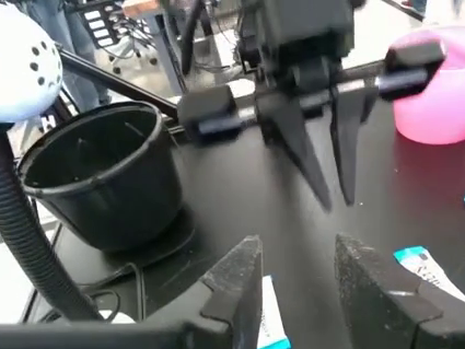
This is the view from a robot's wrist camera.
(1) If a rail moved the gripper sideways until it reached the pink cup, would it carry the gripper left or right in the camera image?
Solution: Right.
(2) If the photo were rotated 180 degrees, which side would the pink cup end up on, left or right?
Solution: Left.
